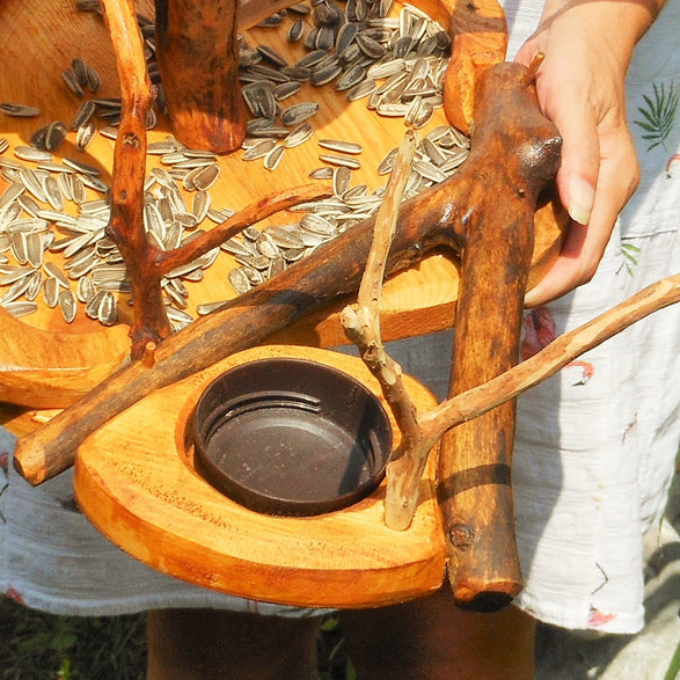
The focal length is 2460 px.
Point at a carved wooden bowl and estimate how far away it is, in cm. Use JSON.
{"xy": [19, 59], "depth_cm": 141.3}
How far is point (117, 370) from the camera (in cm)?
120.7
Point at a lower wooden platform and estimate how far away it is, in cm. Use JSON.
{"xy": [238, 536], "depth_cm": 112.3}
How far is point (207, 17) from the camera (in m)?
1.333
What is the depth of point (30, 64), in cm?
141.3
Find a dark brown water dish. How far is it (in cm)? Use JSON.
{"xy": [290, 437], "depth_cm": 119.4}
